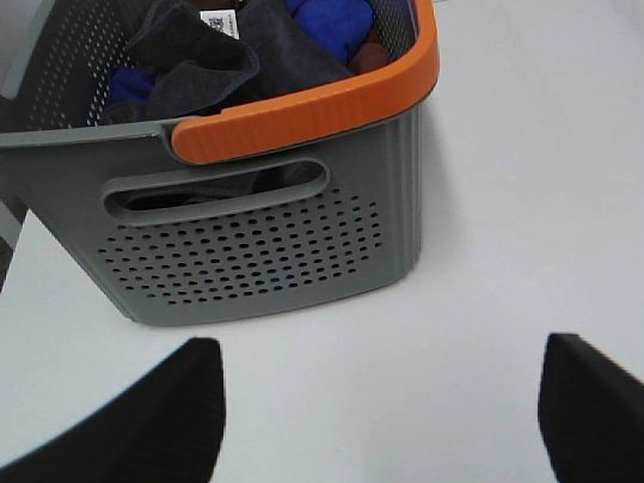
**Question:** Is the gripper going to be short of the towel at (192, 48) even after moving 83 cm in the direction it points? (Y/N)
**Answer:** N

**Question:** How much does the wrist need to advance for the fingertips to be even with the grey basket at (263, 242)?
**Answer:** 23.1 cm

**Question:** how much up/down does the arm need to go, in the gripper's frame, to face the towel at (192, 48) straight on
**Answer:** 3.7 cm up

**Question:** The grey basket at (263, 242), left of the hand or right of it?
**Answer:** left

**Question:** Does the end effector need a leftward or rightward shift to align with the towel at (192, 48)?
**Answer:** left

